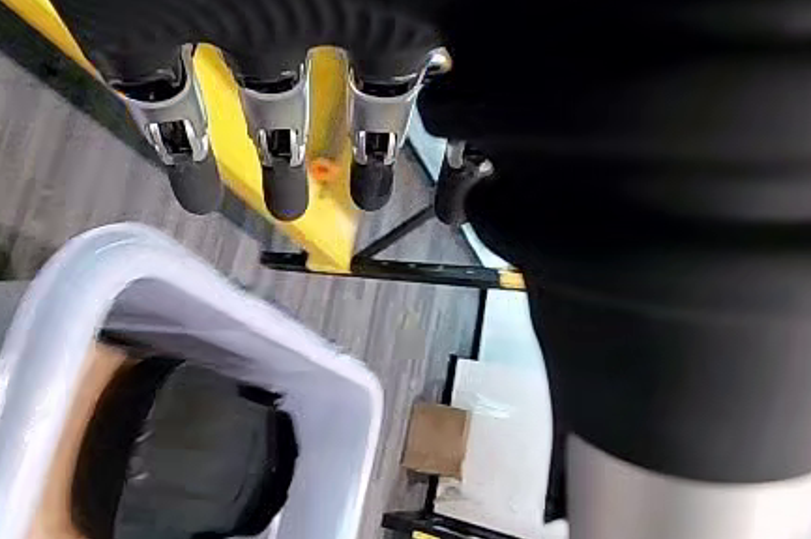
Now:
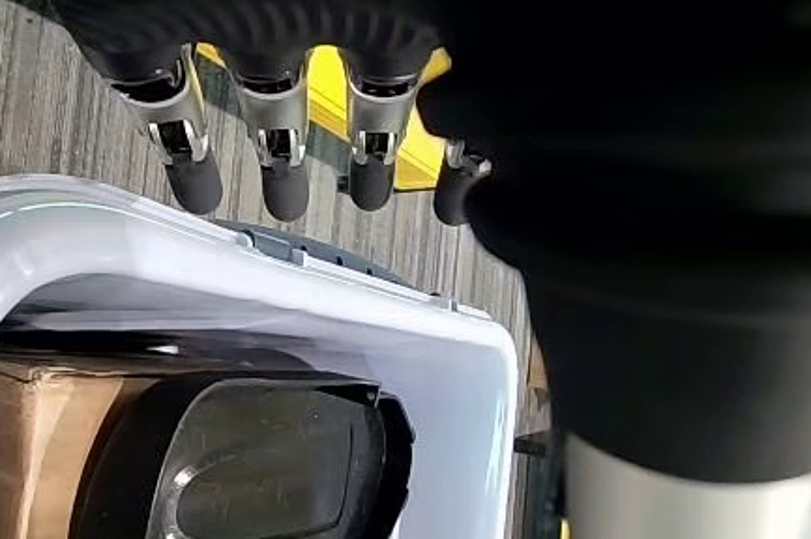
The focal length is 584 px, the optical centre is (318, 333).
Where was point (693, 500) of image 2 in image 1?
on the gripper
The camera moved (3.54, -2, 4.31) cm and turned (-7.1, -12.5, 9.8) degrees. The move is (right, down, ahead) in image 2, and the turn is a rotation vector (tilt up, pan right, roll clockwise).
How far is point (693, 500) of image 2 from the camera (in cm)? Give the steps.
In image 1: it moves with the camera, so can't triangulate
Depth: about 6.1 cm
